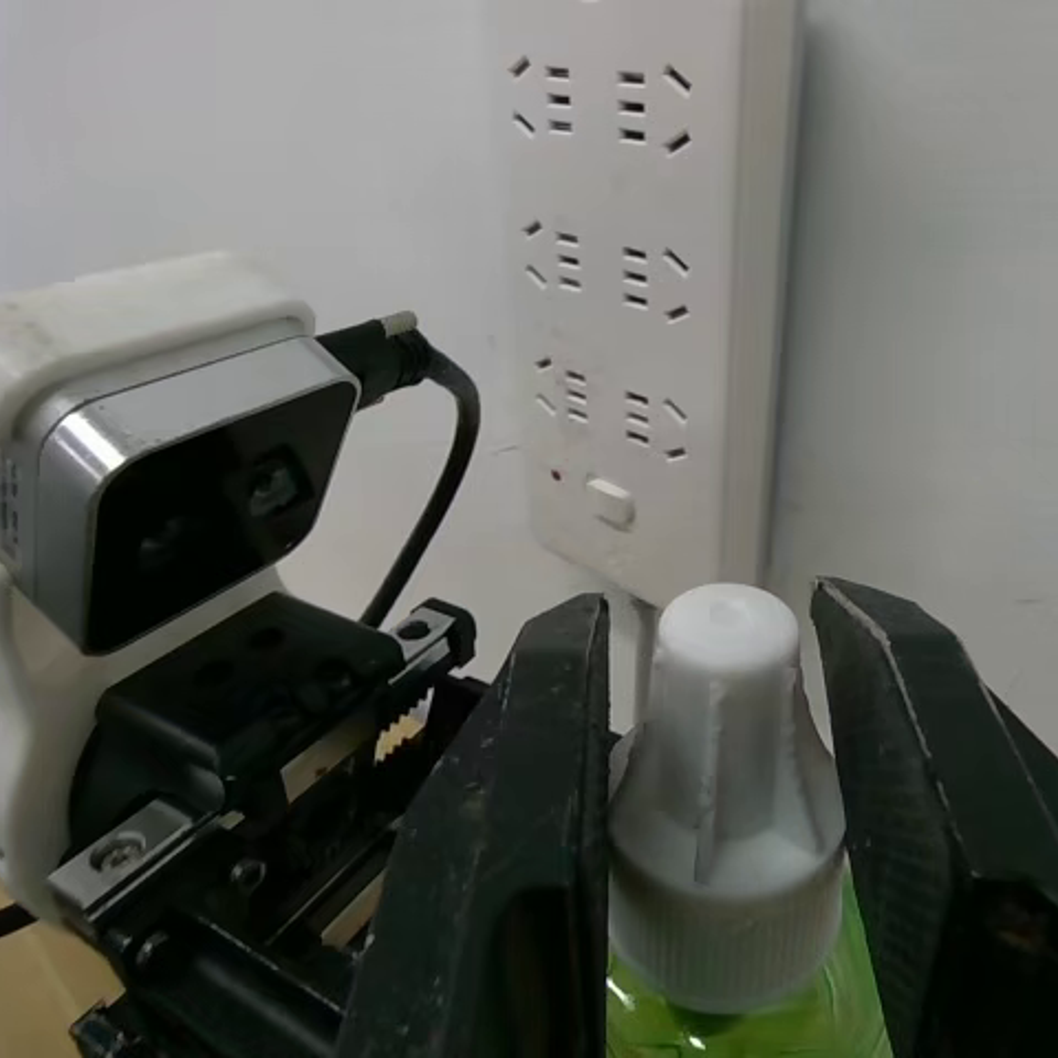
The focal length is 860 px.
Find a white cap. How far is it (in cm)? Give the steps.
Location: (724, 803)
Edges: (726, 585), (726, 1012)
Size in the image = 1012 − 585 = 427 px
Physical size ≈ 4.6 cm
Distance from the camera = focal length × physical size ÷ size in the image = 860 × 4.6 ÷ 427 = 9.3 cm
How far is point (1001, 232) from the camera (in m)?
0.197
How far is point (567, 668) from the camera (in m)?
0.078
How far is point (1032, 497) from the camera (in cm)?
21.8
